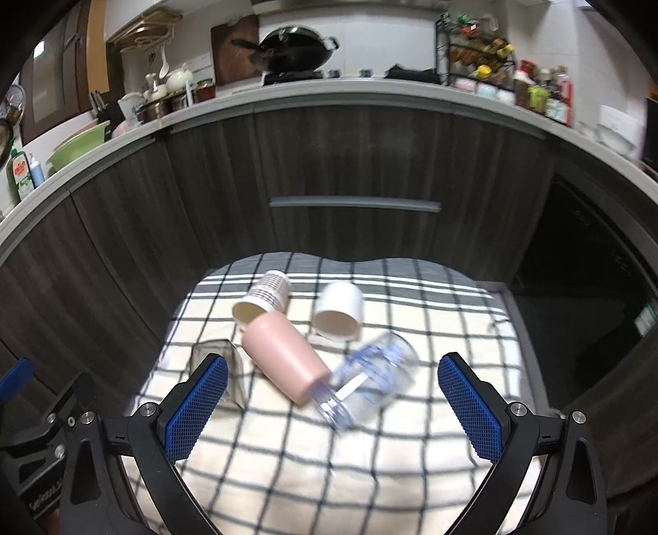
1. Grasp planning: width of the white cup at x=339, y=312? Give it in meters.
I'd estimate 0.066 meters.
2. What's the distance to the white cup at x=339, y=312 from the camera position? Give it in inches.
I'd say 12.6 inches.
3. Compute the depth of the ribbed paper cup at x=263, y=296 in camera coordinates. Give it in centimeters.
Somewhere near 34.5 centimeters.
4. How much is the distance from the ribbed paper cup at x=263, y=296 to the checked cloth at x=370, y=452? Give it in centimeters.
It comes to 24.8 centimeters.
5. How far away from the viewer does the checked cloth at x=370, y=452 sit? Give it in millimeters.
Somewhere near 245 millimeters.
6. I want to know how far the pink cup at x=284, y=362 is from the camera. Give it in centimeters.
About 27.7 centimeters from the camera.
